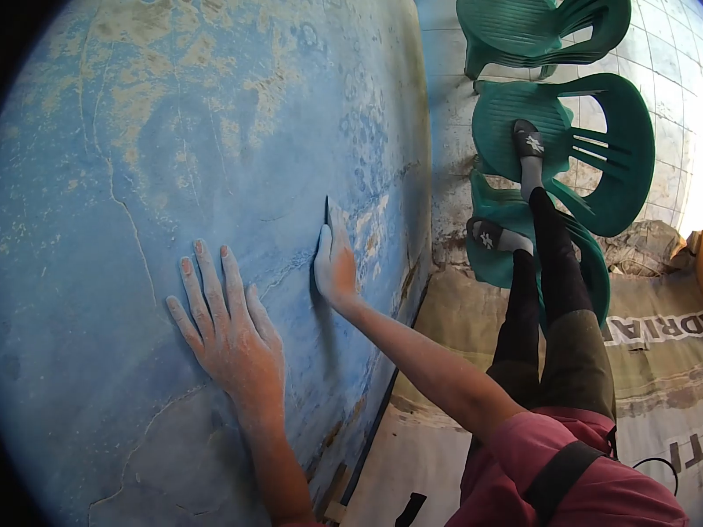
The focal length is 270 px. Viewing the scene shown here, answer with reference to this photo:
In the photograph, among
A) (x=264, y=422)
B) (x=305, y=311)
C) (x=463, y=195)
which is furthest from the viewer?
(x=463, y=195)

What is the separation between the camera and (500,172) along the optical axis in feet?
2.612

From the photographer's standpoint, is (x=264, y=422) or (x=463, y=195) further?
(x=463, y=195)

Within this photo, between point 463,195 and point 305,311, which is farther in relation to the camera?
point 463,195

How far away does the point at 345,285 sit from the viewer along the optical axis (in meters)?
0.411

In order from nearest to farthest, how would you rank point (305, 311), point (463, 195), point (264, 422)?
point (264, 422) → point (305, 311) → point (463, 195)

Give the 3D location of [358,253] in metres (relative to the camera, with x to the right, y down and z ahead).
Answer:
(0.017, -0.023, 0.627)

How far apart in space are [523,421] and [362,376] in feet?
1.848

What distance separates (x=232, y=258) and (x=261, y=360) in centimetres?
10.8

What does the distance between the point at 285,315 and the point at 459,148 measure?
1.409 metres

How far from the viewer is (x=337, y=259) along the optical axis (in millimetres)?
422

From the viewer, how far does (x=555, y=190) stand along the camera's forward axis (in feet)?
2.263

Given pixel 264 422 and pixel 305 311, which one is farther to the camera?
pixel 305 311

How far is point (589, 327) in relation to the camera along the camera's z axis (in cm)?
34.0

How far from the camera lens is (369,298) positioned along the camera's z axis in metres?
0.724

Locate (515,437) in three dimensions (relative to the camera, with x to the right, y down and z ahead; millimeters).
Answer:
(148, 164, 178)

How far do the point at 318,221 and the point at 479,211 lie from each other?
730 mm

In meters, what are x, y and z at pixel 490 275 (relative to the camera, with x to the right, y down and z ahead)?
(0.583, 0.049, 1.030)

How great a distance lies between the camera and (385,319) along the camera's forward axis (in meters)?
0.367

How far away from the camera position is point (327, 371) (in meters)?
0.527

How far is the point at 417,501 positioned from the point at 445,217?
155.3cm

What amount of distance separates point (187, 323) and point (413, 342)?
26.8cm

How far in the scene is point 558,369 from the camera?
0.362m
